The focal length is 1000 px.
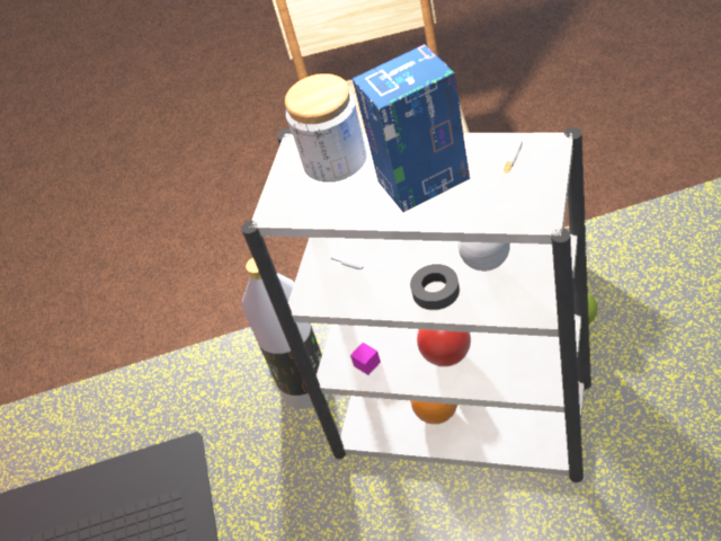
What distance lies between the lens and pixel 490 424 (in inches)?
60.12

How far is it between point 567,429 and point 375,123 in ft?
1.77

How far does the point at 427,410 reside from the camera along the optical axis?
1.50 metres

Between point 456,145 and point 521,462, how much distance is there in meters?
0.57

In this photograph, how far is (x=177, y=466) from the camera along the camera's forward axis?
5.218 ft

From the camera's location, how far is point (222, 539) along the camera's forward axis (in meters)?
1.50

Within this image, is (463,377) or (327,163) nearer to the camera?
(327,163)

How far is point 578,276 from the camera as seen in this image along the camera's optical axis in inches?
53.35

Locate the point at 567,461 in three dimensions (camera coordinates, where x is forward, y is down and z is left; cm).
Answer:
(146.2, 27.8, -30.1)

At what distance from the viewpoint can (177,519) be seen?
1.53 metres

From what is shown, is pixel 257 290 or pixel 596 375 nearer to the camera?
pixel 257 290

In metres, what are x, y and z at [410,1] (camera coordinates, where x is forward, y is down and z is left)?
(2.731, -0.734, -0.137)

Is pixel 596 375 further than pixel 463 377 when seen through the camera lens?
Yes

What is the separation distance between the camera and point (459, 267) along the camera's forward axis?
129.9 cm

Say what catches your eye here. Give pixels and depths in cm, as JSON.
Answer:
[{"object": "jar", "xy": [326, 129], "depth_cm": 113.3}, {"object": "box", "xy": [414, 127], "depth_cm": 106.9}, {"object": "plug", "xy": [513, 156], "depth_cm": 115.8}]

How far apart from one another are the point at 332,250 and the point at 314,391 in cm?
20.9

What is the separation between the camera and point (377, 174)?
45.92 inches

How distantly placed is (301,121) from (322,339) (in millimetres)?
653
